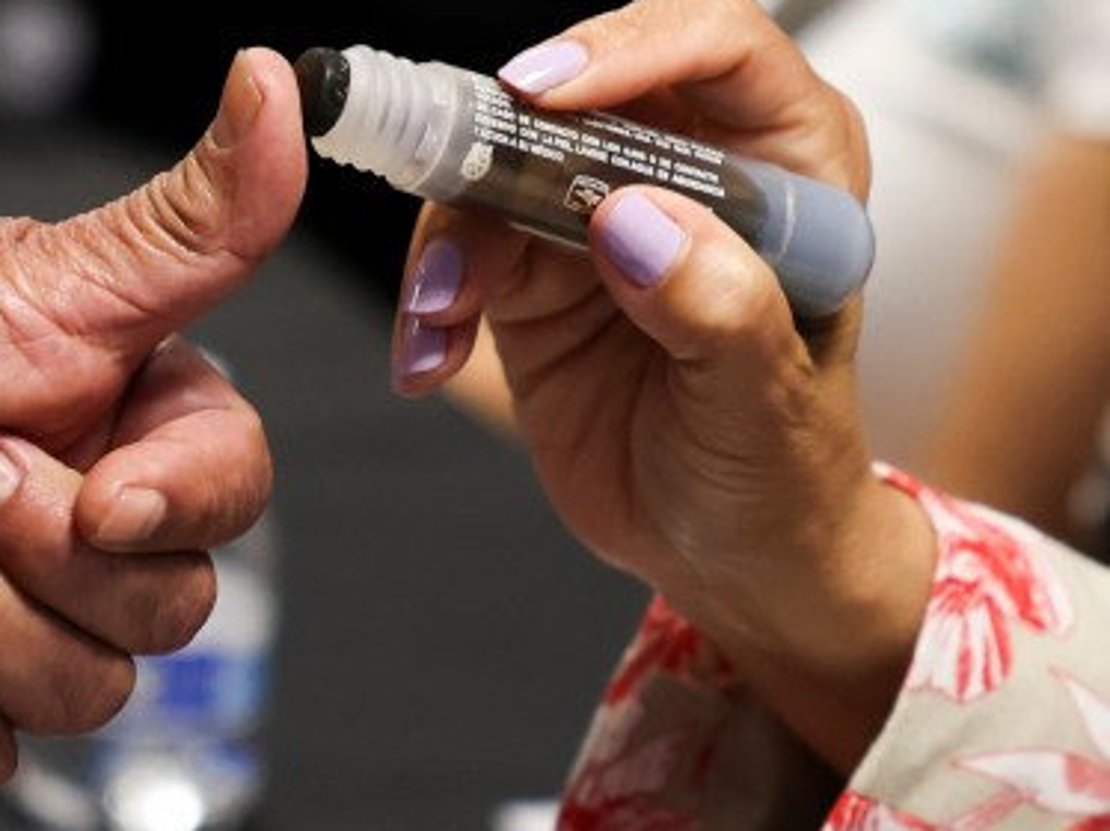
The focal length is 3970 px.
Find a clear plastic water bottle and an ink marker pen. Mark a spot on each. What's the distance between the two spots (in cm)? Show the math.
Clear plastic water bottle: at (173, 728), depth ~ 105.3 cm
Ink marker pen: at (571, 167), depth ~ 71.7 cm
Difference across the image ~ 14.1 cm
Depth difference = 105.3 - 71.7 = 33.6 cm
Straight-line distance = sqrt(difference across the image**2 + depth difference**2) = sqrt(14.1**2 + 33.6**2) = 36.4 cm
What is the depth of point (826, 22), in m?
1.229
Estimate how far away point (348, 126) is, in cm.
69.8
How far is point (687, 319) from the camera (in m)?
0.724
